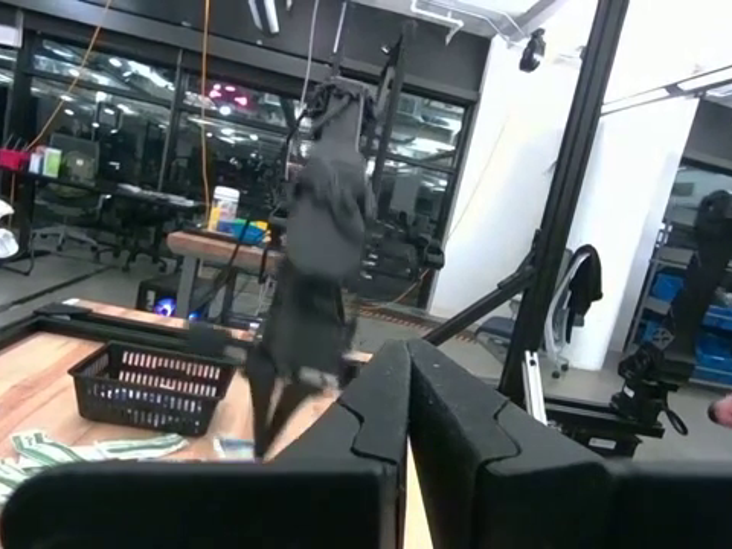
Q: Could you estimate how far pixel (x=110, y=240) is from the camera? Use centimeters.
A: roughly 358.8 centimeters
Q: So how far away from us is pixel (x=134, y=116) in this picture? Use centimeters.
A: roughly 359.8 centimeters
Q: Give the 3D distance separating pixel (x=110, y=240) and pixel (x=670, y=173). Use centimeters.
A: roughly 411.2 centimeters
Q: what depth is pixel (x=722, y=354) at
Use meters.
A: roughly 3.838 meters
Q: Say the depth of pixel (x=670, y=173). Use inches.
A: roughly 141.2 inches
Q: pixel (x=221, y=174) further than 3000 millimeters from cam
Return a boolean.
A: true
